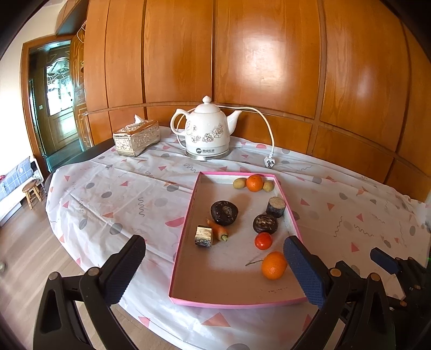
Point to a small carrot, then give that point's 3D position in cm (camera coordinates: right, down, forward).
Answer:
(218, 231), at (0.8, 6.9, 25.8)

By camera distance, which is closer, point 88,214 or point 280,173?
point 88,214

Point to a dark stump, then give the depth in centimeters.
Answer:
[275,207], 29.9 centimeters

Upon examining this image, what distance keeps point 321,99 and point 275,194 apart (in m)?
0.37

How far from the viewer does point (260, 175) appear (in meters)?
0.40

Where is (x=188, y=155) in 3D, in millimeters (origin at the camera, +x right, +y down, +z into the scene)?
(-88, -110, 547)

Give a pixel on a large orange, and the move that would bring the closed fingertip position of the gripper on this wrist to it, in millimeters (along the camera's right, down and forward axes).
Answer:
[274, 265], offset (79, 67, 60)

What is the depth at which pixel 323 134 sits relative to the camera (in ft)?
1.52

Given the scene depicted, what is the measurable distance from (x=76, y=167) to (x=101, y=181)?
7.97 inches

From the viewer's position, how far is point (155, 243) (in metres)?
0.26

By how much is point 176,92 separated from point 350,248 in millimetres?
787

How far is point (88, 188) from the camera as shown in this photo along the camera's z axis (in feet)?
1.28

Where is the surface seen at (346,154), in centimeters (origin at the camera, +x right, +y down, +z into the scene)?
(47.9, -12.3, 44.7)

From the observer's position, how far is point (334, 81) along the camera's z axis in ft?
1.12

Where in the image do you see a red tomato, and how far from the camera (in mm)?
[263, 240], 242 mm

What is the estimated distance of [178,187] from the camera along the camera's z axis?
399 mm

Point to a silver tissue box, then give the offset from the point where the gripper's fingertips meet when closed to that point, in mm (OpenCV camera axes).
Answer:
(136,137), offset (-282, -218, 407)

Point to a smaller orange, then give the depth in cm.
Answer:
[254, 183], 36.3 cm

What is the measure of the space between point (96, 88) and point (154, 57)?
23.75 inches

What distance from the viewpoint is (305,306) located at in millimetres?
163

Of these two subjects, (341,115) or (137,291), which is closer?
(137,291)

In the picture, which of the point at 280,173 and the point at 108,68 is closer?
the point at 280,173

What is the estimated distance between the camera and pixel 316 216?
0.32m
